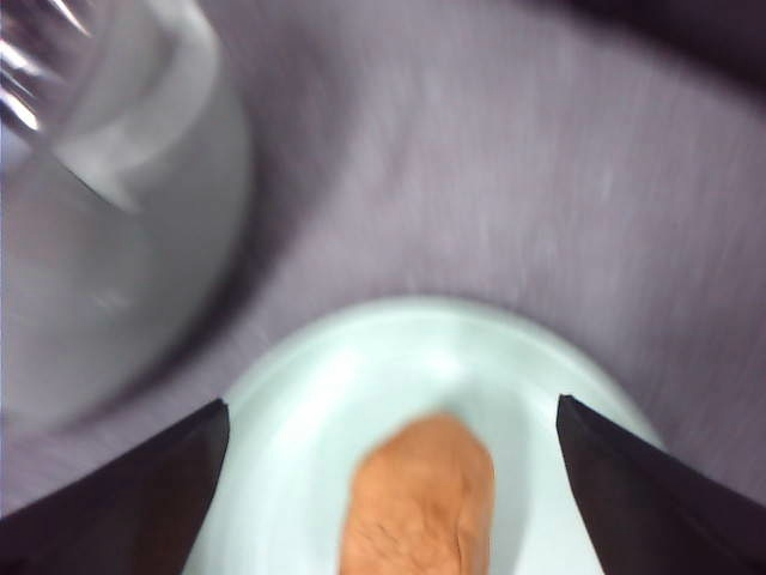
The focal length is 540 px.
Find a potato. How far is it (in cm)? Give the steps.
Location: (419, 503)
Endpoints: (351, 492), (493, 492)
Size in the image = 493 - 351 = 142 px
Physical size: about 5.0 cm
Depth = focal length * physical size / size in the image = 540 * 5.0 / 142 = 19.0 cm
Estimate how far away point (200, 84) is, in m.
0.17
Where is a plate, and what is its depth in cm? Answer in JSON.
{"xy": [334, 395], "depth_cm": 24.5}
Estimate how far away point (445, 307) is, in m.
0.23
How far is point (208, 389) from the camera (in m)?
0.27
